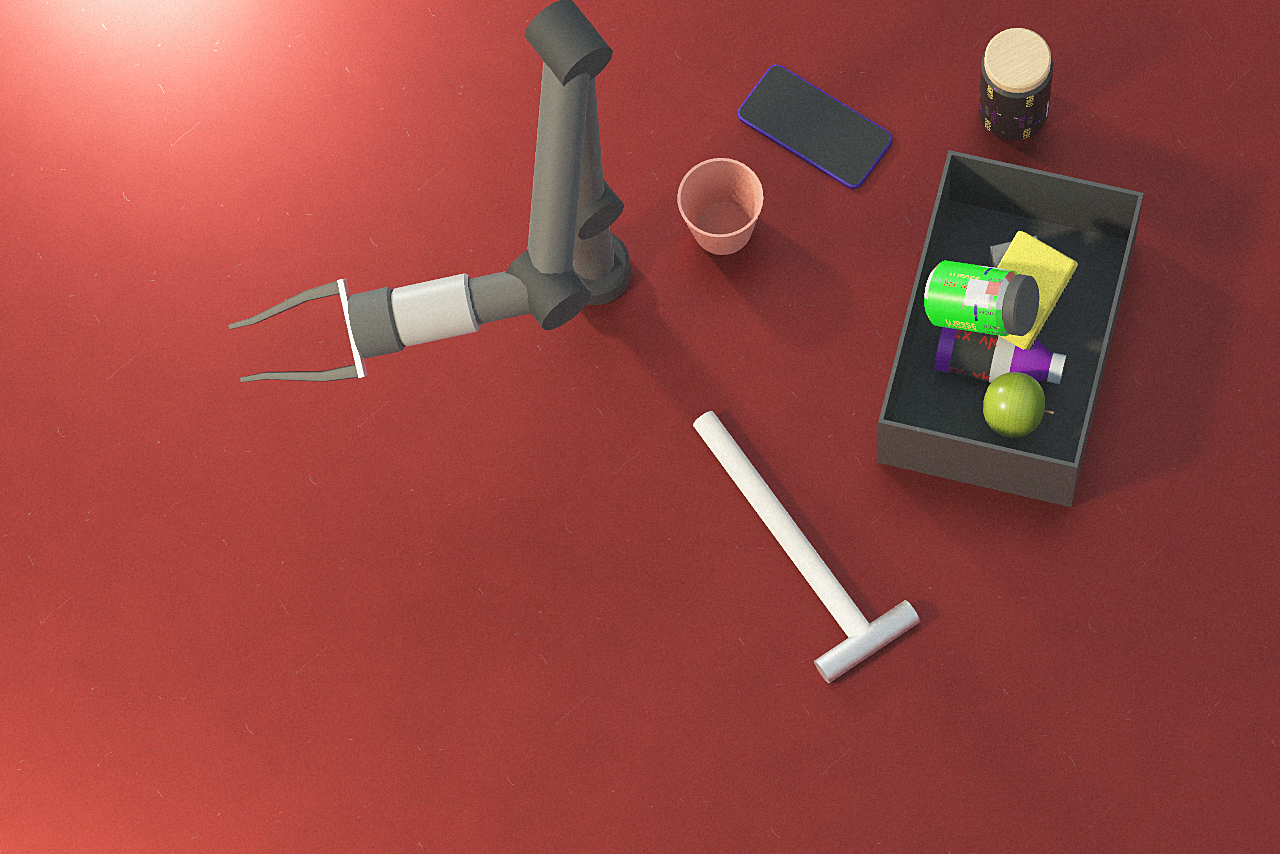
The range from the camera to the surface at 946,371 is four hundred fifteen centimetres.
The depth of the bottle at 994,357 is four hundred thirteen centimetres.
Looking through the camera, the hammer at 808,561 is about four hundred ten centimetres away.
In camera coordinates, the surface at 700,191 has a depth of four hundred twenty-three centimetres.
